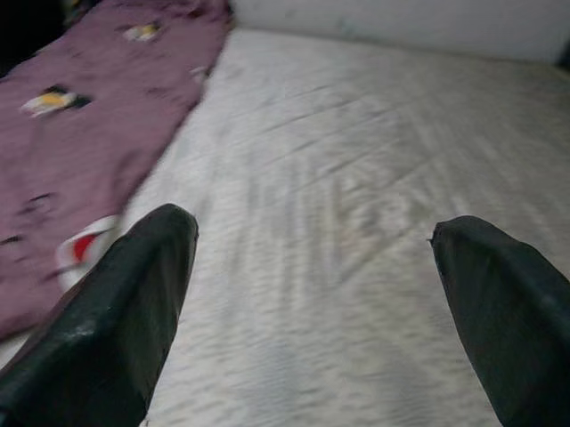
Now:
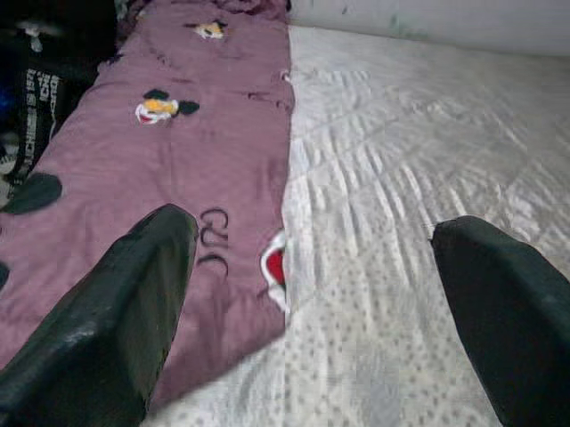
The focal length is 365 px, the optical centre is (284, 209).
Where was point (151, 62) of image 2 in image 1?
[65, 60]
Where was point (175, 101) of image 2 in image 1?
[70, 95]
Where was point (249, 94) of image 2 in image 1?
[150, 90]
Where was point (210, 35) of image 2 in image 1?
[140, 35]
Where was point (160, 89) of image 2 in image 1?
[62, 84]
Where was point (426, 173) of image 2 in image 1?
[306, 169]
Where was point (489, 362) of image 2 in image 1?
on the gripper
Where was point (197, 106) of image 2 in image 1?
[91, 100]
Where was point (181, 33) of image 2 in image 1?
[109, 33]
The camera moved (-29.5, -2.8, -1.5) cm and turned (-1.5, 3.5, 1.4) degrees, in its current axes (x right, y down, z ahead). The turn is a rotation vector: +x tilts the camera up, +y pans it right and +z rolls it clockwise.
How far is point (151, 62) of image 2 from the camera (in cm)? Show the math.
Match in image 1: (65, 60)
Lens distortion: small
Corrected for the turn = (65, 60) rotated by (1.5, -3.5, -1.4) degrees = (27, 48)
Parallax in x = 27 - 151 = -124 px
Pixels from centre = 27 - 284 = -257 px
Depth = (focal length × move right - pixels from centre × move ahead) / parallax = (365 × (-29.5) - (-257) × (-1.5)) / (-124) = (-10767.5 - 385.5) / (-124) = -11153 / (-124) = 89.9 cm
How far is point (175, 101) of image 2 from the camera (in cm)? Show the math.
Match in image 1: (70, 95)
Lens distortion: small
Corrected for the turn = (70, 95) rotated by (1.5, -3.5, -1.4) degrees = (34, 85)
Parallax in x = 34 - 175 = -141 px
Pixels from centre = 34 - 284 = -250 px
Depth = (focal length × move right - pixels from centre × move ahead) / parallax = (365 × (-29.5) - (-250) × (-1.5)) / (-141) = (-10767.5 - 375) / (-141) = -11142.5 / (-141) = 79.0 cm
